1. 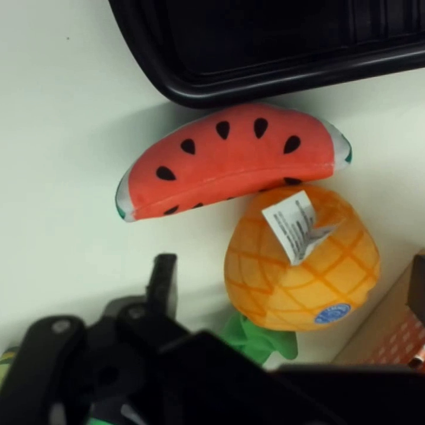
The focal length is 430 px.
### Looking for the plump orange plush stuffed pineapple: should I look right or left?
Right.

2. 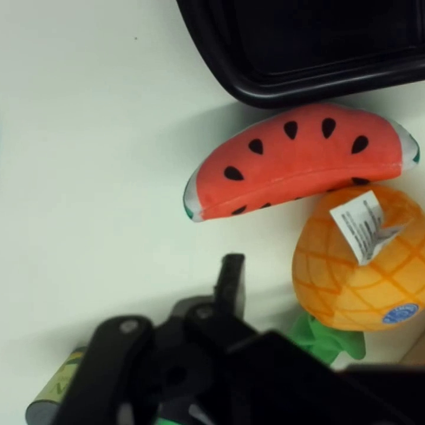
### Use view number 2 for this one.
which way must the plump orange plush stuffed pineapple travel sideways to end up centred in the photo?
Left.

